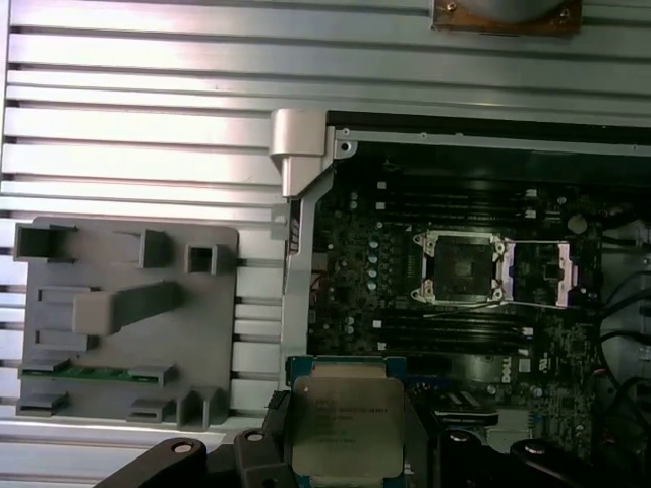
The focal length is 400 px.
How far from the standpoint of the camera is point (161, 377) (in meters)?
0.394

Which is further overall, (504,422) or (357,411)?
(504,422)

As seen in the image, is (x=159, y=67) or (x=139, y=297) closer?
(x=139, y=297)

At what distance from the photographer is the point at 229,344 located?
1.377 feet

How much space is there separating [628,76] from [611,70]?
0.061 feet

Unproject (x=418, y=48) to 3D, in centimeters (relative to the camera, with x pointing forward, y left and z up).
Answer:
(43.2, -10.2, 21.7)

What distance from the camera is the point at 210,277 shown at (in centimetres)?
42.1

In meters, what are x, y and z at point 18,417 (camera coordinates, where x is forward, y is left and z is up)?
(0.423, 0.324, -0.178)

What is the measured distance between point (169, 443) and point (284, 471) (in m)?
0.033

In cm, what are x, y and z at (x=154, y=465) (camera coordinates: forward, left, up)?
(9.6, 4.1, -5.2)

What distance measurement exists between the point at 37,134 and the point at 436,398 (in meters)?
0.489

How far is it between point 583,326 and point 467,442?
370mm

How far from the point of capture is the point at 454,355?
405 millimetres

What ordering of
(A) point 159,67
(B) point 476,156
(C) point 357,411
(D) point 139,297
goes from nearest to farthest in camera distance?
(C) point 357,411
(B) point 476,156
(D) point 139,297
(A) point 159,67

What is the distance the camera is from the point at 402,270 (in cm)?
40.5

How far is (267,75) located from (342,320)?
0.271 metres

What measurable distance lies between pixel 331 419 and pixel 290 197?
15.4 centimetres

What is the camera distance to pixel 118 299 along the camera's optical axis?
29.1 centimetres

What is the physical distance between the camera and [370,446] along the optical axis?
152 mm

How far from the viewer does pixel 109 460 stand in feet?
1.382

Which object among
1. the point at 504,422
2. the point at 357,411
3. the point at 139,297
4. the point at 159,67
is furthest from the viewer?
the point at 159,67

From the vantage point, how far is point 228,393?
1.379 ft

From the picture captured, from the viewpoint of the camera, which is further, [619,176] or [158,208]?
[158,208]
